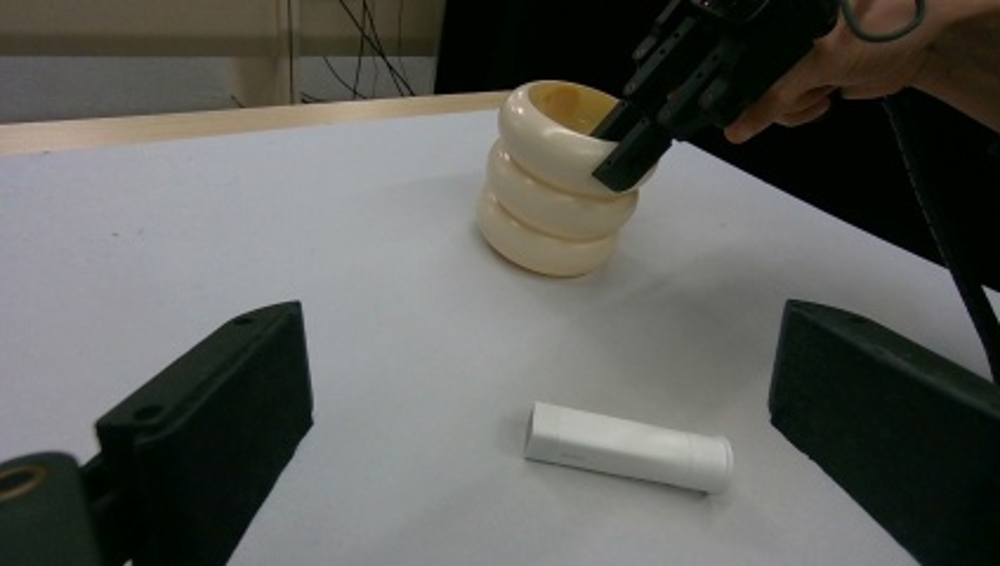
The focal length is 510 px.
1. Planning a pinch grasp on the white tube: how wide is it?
25 mm
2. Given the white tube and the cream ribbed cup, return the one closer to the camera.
the white tube
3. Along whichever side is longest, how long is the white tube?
90 mm
